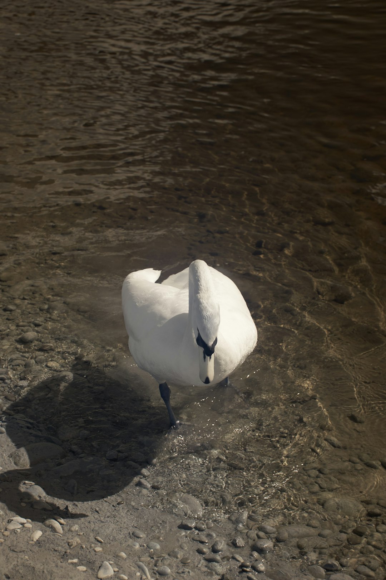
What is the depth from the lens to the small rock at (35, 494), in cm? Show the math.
Edges: (21, 493), (46, 493)
Real size across the view ~ 15.0 cm
Size in pixels = 46 - 21 = 25 px
Focal length ~ 530 px
Depth = focal length * real size / size in pixels = 530 * 15.0 / 25 = 318.0 cm
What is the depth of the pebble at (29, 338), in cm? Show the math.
Edges: (18, 339), (37, 335)
Real size across the view ~ 17.8 cm
Size in pixels = sqrt((37 - 18)**2 + (339 - 335)**2) = 19 px
Depth = focal length * real size / size in pixels = 530 * 17.8 / 19 = 496.5 cm
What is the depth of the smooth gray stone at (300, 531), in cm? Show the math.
Edges: (277, 531), (318, 531)
Real size across the view ~ 24.7 cm
Size in pixels = 318 - 277 = 41 px
Depth = focal length * real size / size in pixels = 530 * 24.7 / 41 = 319.3 cm
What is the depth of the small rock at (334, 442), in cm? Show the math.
Edges: (326, 435), (341, 448)
Real size across the view ~ 14.6 cm
Size in pixels = sqrt((341 - 326)**2 + (448 - 435)**2) = 20 px
Depth = focal length * real size / size in pixels = 530 * 14.6 / 20 = 386.9 cm
